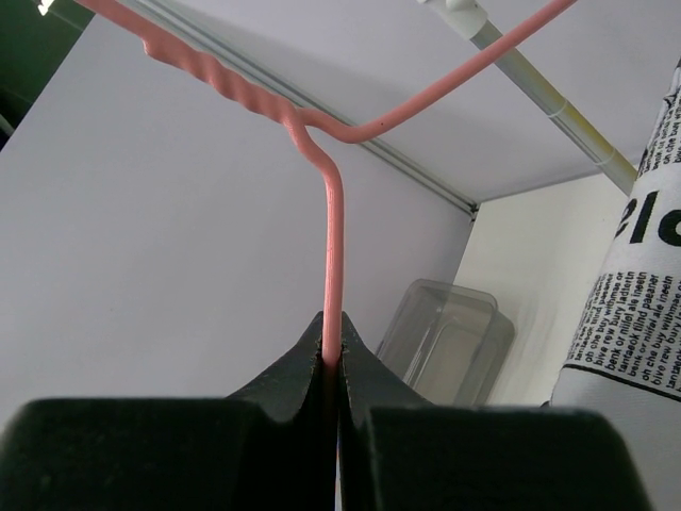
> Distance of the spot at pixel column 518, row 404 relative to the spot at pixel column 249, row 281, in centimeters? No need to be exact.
56 cm
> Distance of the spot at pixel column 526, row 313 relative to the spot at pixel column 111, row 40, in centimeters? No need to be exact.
94 cm
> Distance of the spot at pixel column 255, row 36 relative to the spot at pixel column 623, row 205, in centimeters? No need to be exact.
73 cm
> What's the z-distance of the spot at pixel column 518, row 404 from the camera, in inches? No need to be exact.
Approximately 27 in.
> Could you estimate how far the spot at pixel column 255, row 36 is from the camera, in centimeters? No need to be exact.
Somewhere near 81 cm.
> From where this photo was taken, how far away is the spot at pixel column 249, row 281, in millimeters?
Estimated at 880 mm.
